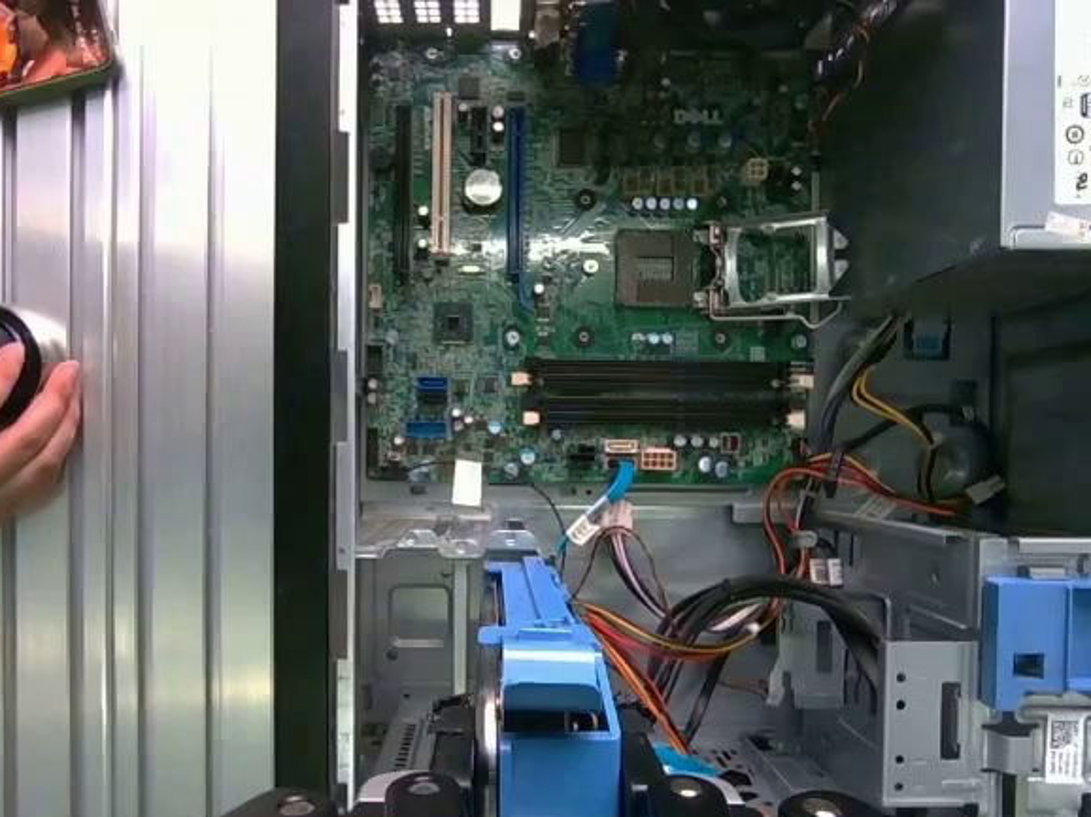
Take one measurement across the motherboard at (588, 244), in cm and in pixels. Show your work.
Physical size ≈ 21.6 cm
Endpoints: (583, 480), (592, 86)
Size in the image = sqrt((592 - 583)^2 + (480 - 86)^2) = 394 px
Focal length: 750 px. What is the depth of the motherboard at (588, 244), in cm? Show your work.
Distance from the camera = focal length * physical size / size in the image = 750 * 21.6 / 394 = 41.1 cm
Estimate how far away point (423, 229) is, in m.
0.40
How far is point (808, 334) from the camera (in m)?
0.41
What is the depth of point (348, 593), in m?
0.26
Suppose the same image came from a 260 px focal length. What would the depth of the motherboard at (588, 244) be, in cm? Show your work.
Distance from the camera = focal length * physical size / size in the image = 260 * 21.6 / 394 = 14.3 cm
